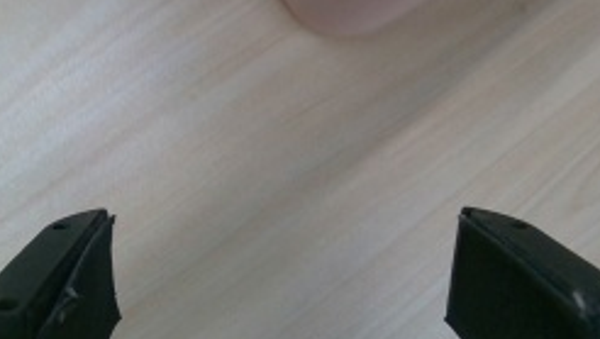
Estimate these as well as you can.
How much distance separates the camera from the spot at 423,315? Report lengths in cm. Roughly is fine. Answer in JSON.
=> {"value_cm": 20}
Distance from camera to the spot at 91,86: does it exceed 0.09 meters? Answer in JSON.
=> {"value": true}
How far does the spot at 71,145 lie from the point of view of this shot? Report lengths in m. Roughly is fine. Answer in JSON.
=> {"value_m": 0.16}
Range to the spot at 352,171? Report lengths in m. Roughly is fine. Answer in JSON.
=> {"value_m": 0.19}
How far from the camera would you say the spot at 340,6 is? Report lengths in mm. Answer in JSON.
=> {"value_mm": 192}
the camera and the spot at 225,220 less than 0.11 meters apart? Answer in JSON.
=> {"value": false}
